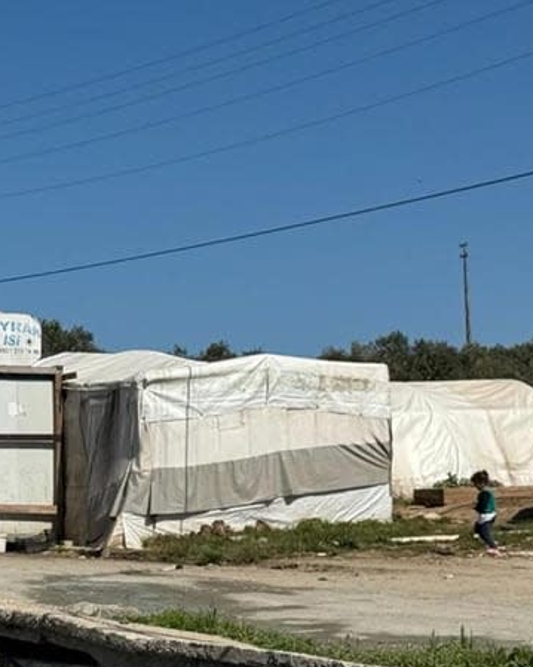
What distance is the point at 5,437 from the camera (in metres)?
24.2

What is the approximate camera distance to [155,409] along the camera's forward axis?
24047 millimetres

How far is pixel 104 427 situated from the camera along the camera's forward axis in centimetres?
2435

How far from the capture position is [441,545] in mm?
22867

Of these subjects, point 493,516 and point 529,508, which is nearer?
point 493,516

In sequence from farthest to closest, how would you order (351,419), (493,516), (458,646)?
(351,419) > (493,516) > (458,646)

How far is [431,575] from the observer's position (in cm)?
1846

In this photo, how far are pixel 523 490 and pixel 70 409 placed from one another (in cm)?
976

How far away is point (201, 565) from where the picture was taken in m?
20.5

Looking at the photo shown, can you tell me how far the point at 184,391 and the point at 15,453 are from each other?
2.74 metres

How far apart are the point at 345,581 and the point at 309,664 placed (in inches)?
427

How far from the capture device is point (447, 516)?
2843 cm

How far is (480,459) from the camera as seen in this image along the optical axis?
35.2 metres

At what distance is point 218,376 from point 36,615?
16.4 meters

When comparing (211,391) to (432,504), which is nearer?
(211,391)

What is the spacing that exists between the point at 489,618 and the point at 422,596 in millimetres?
2704

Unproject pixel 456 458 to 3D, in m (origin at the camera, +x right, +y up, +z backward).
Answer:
(4.07, -2.67, -34.44)

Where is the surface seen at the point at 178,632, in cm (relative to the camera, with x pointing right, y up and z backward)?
(-46, -156, -837)

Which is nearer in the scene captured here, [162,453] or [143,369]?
[162,453]

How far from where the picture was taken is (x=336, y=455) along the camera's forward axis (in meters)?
26.5

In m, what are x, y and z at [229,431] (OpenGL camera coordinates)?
(-0.58, -1.53, -25.02)

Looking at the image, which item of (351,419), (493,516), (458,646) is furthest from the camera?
(351,419)

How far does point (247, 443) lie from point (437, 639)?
15.2 meters
